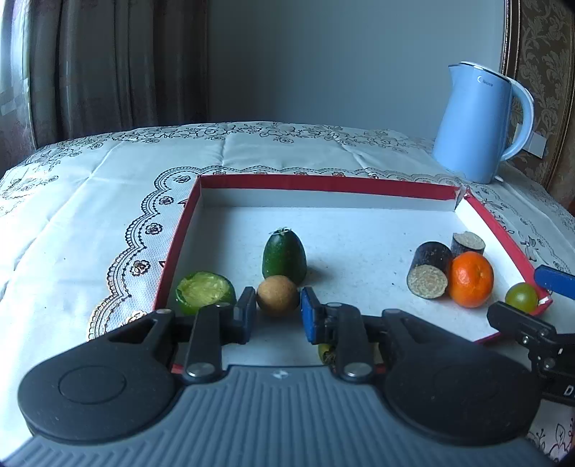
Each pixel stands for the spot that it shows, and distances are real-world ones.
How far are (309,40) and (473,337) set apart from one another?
3.658 ft

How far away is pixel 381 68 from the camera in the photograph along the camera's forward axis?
878mm

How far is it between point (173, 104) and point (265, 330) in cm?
109.2

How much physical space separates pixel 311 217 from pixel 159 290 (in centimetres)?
16.2

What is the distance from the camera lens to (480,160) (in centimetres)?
39.6

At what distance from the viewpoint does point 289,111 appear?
1077 millimetres

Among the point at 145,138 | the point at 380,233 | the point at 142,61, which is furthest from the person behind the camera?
the point at 142,61

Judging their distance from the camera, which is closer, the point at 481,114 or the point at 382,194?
the point at 382,194

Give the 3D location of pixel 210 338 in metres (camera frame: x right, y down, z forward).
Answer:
(-0.022, 0.035, 0.078)

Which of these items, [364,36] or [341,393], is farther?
[364,36]

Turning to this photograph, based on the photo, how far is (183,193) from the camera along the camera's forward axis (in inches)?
11.22

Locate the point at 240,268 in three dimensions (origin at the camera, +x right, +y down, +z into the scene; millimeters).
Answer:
(-31, 30, 198)

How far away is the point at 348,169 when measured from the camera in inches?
14.61

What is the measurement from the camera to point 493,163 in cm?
39.6

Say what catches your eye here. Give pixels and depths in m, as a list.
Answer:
- avocado (284, 255): 0.175 m
- brown fruit (277, 295): 0.146 m

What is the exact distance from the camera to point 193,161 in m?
0.35

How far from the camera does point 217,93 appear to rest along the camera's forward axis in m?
1.09

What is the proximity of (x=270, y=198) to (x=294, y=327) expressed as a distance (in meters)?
0.14
